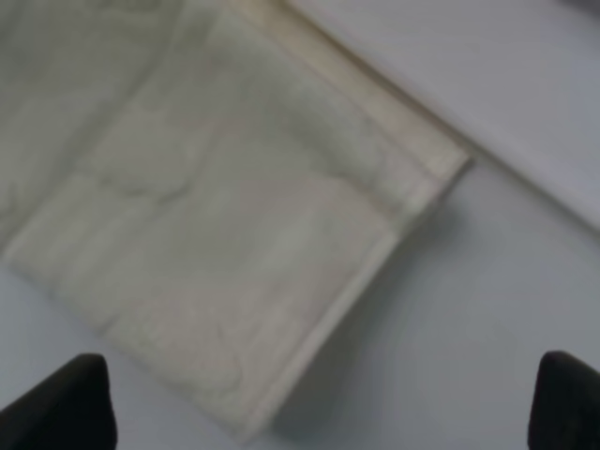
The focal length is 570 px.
**Question:** What's the depth of point x=63, y=104 in this frame?
**Answer:** roughly 19.7 cm

**Question:** In three-dimensional space, how far apart are point x=63, y=104 and point x=56, y=187?
**Answer:** roughly 2.9 cm

**Question:** Is point x=56, y=187 out past 10 cm from the camera? Return a boolean.
**Answer:** true

**Question:** Could you estimate how far point x=298, y=404 is from the camera?
**Answer:** roughly 20.9 cm

**Question:** If I'm looking through this camera, how far away is point x=486, y=299?
**Answer:** roughly 20.7 cm

**Question:** depth from camera for point x=56, y=290
**Answer:** roughly 20.0 cm

